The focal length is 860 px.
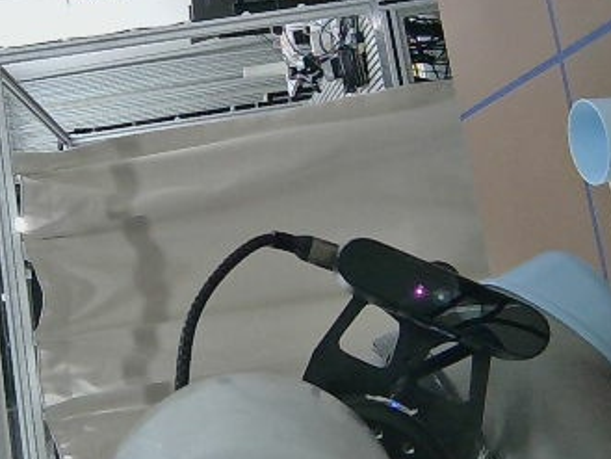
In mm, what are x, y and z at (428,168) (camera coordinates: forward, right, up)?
(1990, 276, 141)

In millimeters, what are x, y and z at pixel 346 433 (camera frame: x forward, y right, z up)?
(261, 12, -60)

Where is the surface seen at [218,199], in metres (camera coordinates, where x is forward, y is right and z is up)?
(1.938, -0.198, 0.067)

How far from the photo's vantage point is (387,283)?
0.38 metres

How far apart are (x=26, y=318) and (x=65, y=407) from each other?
0.709 ft

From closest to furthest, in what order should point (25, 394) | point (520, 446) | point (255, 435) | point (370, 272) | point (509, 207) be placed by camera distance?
point (255, 435) → point (370, 272) → point (520, 446) → point (509, 207) → point (25, 394)

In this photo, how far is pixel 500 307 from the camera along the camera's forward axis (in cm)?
38.1

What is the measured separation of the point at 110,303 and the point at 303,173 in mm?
526

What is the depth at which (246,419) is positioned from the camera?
24.7 centimetres

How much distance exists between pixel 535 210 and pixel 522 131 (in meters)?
0.11

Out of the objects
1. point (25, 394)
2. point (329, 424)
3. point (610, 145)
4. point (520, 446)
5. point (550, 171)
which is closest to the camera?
point (329, 424)

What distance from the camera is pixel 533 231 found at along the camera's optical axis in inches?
46.63

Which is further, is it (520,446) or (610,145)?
(610,145)

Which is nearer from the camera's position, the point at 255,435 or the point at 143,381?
the point at 255,435

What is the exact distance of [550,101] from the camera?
1056 mm

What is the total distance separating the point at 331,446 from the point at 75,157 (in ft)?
5.79

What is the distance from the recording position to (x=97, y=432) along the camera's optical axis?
6.251ft

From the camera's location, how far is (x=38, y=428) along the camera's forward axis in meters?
1.88

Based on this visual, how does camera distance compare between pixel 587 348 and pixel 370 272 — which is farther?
pixel 587 348

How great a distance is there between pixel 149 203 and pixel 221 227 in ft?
0.57

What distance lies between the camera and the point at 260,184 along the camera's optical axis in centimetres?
194.8

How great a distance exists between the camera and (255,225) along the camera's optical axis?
194.6 centimetres

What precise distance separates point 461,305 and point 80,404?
166.4 cm
